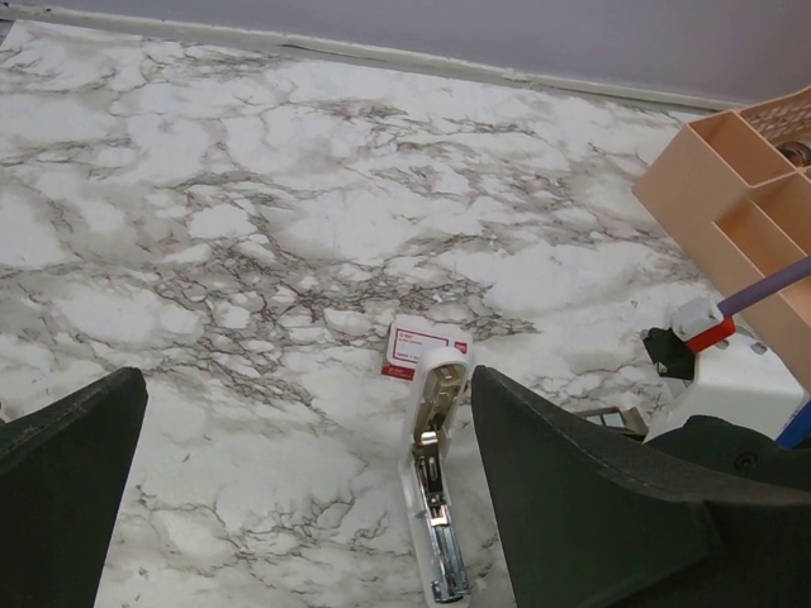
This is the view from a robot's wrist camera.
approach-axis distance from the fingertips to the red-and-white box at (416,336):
18.2 centimetres.
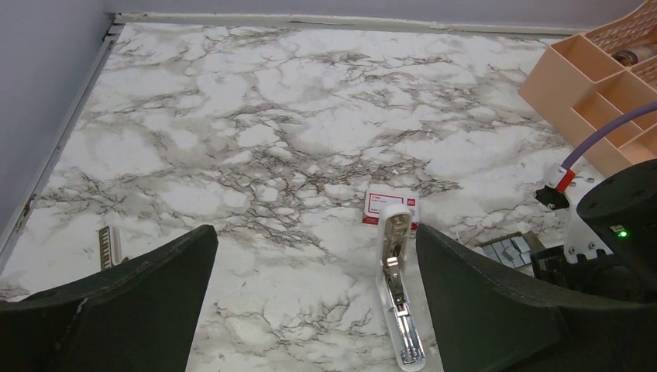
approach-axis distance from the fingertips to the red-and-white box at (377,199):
18.0 centimetres.
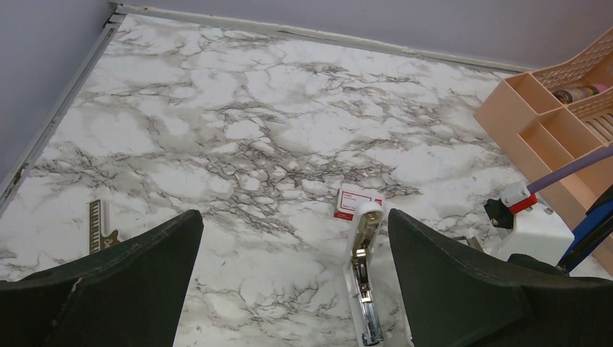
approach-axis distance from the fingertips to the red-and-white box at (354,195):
18.3 centimetres.
